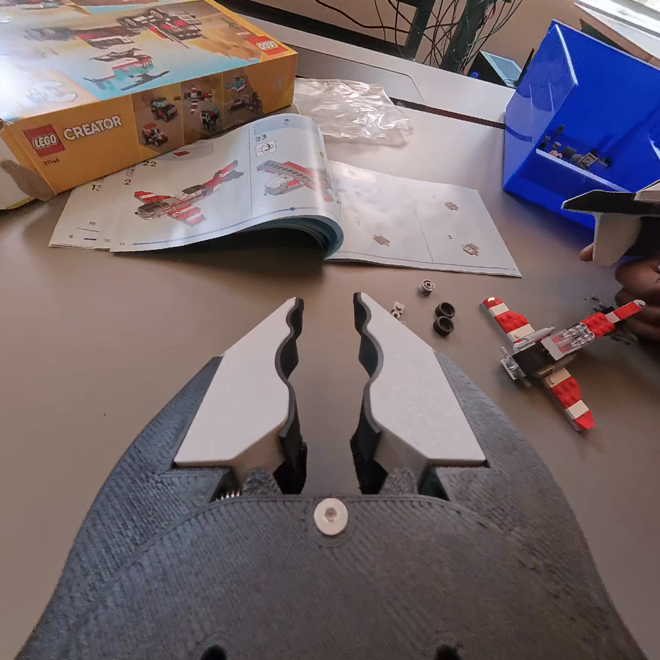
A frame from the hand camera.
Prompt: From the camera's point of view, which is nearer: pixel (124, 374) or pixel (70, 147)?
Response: Pixel (124, 374)

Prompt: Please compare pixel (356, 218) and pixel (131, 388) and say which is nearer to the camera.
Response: Pixel (131, 388)

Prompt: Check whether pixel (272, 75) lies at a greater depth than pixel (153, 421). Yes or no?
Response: Yes

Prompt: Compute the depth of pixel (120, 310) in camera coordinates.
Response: 165 millimetres

